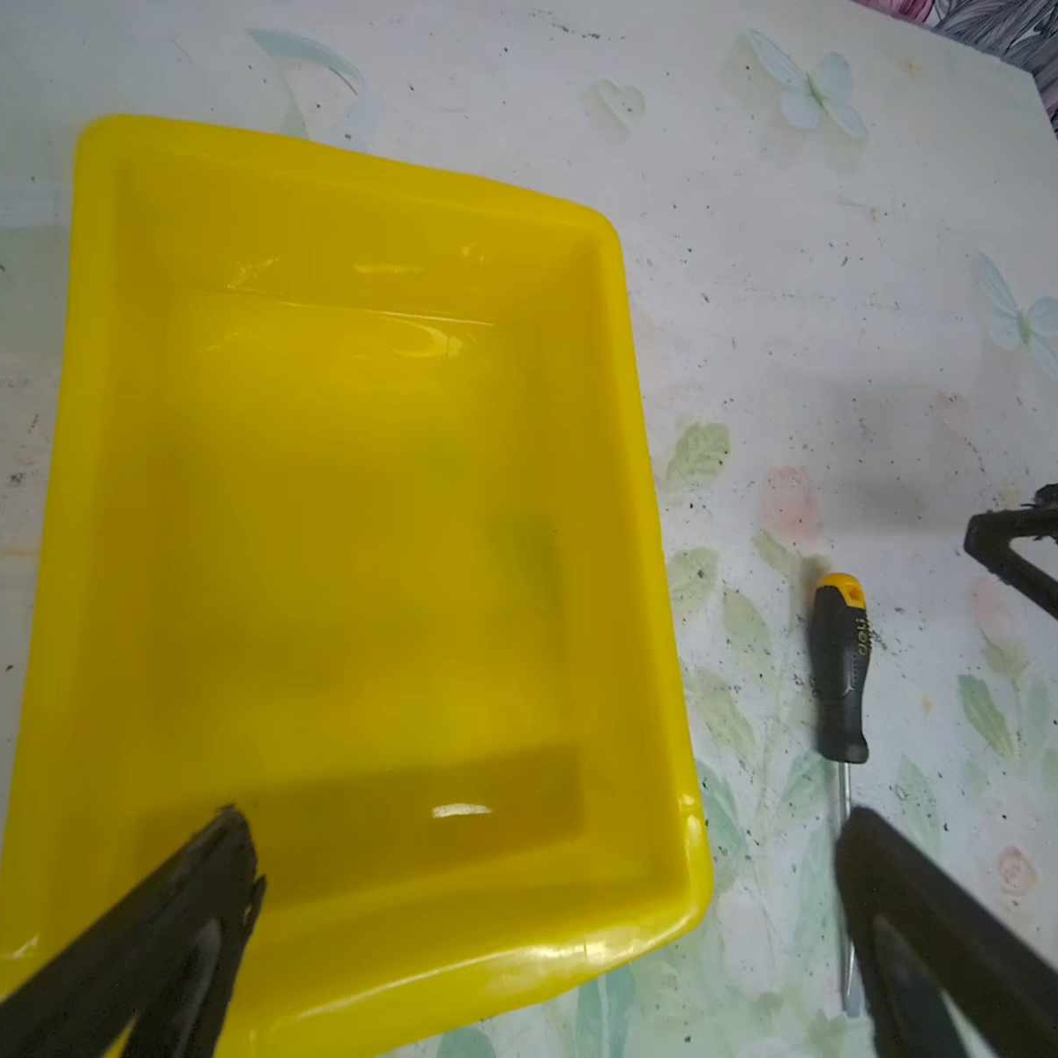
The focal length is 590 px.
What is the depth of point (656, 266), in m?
0.345
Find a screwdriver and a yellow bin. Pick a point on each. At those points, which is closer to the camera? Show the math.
Screwdriver: at (837, 604), depth ≈ 29.7 cm
Yellow bin: at (354, 637), depth ≈ 23.1 cm
Compare the depths: 23.1 < 29.7
Closer: yellow bin
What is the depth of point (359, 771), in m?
0.220
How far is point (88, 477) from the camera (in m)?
0.151
